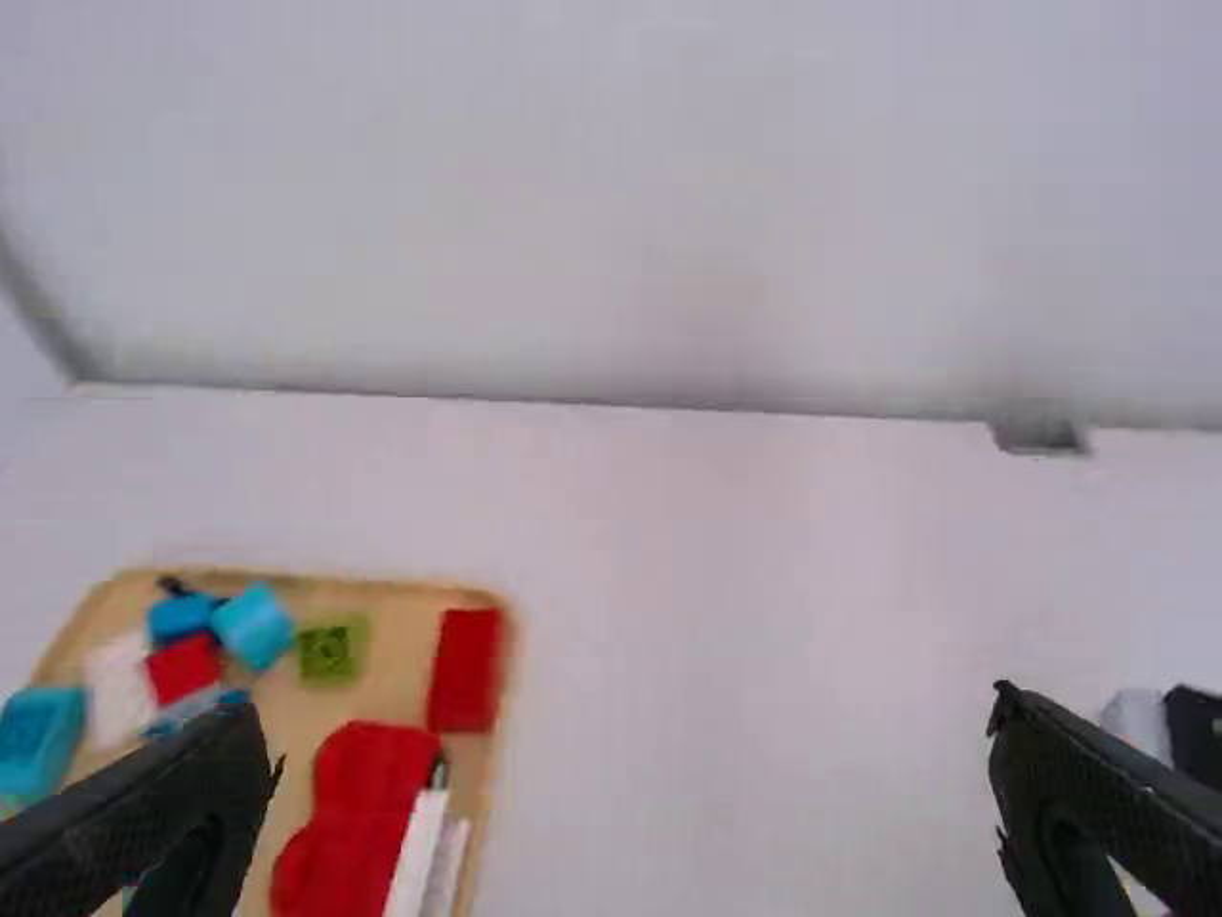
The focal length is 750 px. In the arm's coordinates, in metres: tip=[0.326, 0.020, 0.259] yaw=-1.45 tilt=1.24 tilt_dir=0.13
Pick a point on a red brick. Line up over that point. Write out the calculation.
Red brick: at (464, 669)
Going straight down, the gripper lands: below the picture
Gap right in the picture ≈ -0.094 m
Gap up in the picture ≈ 0.163 m
Picture right, in the arm's axes = (cos(yaw), sin(yaw)) = (cos(-1.45), sin(-1.45)) = (0.121, -0.993)
Picture up, in the arm's axes = (-sin(yaw), cos(yaw)) = (0.993, 0.121)
Move = gap right × picture right + gap up × picture up = -0.094 × (0.121, -0.993) + 0.163 × (0.993, 0.121) = (0.150, 0.113) m
New position = tip + move = (0.326, 0.020) + (0.150, 0.113) = (0.476, 0.133) m
Length of the move = √(0.150² + 0.113²) = 0.188 m
Lined up to begin with (within 0.02 m)? 0.188 ≥ 0.02, so no
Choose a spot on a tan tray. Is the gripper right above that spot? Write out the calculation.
Tan tray: at (361, 589)
Going straight down, the gripper lands: below the picture
Gap right in the picture ≈ -0.170 m
Gap up in the picture ≈ 0.226 m
Picture right, in the arm's axes = (cos(yaw), sin(yaw)) = (cos(-1.45), sin(-1.45)) = (0.121, -0.993)
Picture up, in the arm's axes = (-sin(yaw), cos(yaw)) = (0.993, 0.121)
Move = gap right × picture right + gap up × picture up = -0.170 × (0.121, -0.993) + 0.226 × (0.993, 0.121) = (0.204, 0.196) m
New position = tip + move = (0.326, 0.020) + (0.204, 0.196) = (0.530, 0.216) m
Length of the move = √(0.204² + 0.196²) = 0.283 m
Lined up (within 0.02 m)? 0.283 ≥ 0.02, so no
